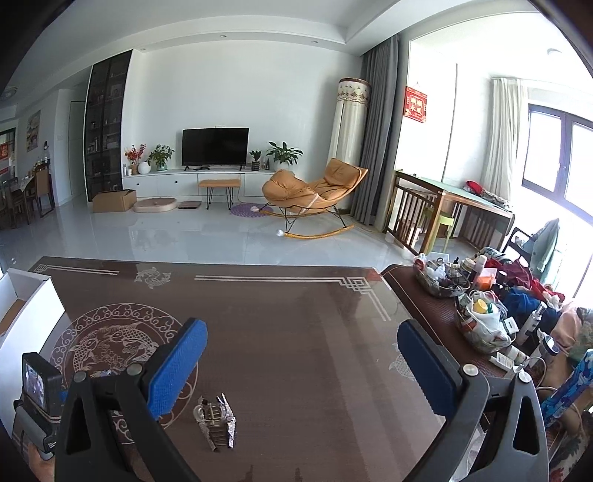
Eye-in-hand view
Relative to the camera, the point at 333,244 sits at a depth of 206.7cm.
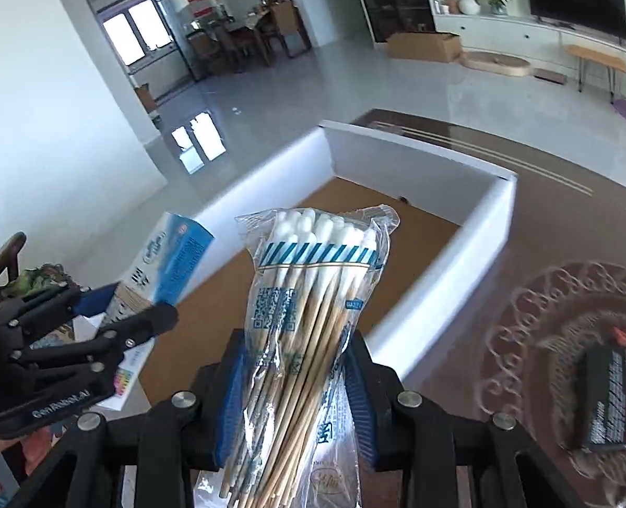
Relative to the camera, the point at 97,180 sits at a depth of 177.5cm.
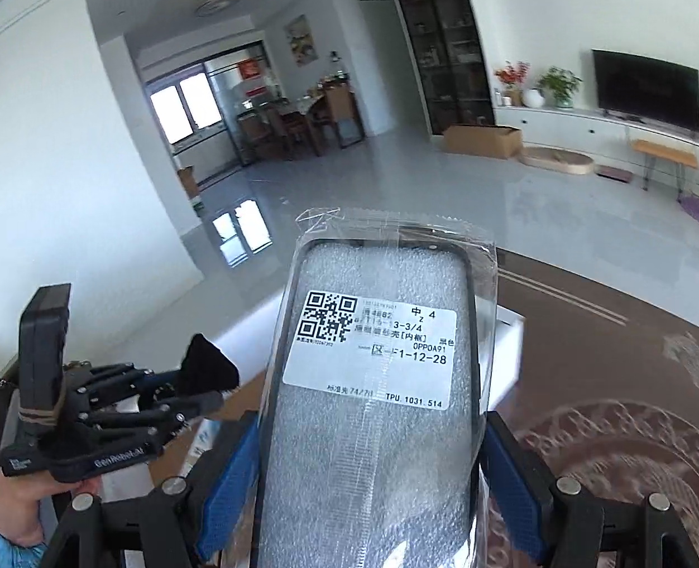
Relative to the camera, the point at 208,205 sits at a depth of 379.7cm.
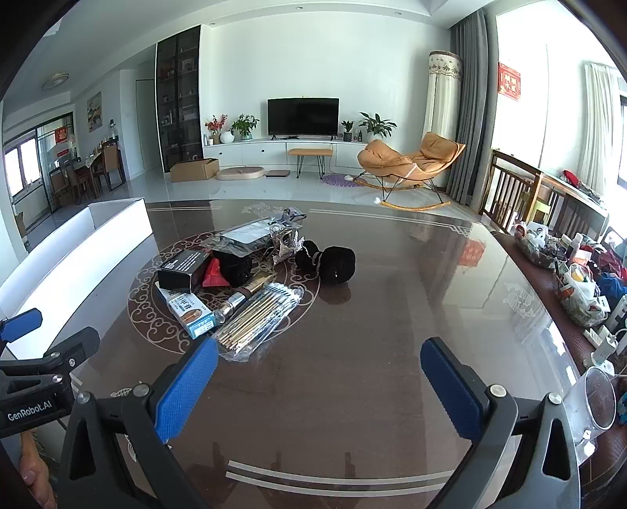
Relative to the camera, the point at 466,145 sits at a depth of 196.2cm.
